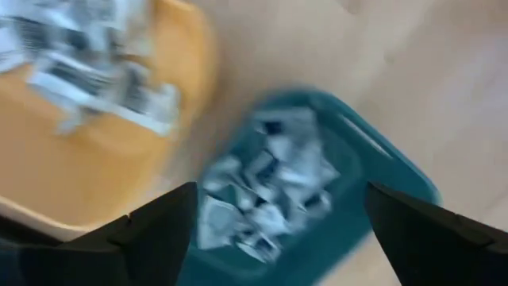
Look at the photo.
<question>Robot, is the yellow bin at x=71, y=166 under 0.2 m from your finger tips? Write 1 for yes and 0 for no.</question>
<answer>1</answer>
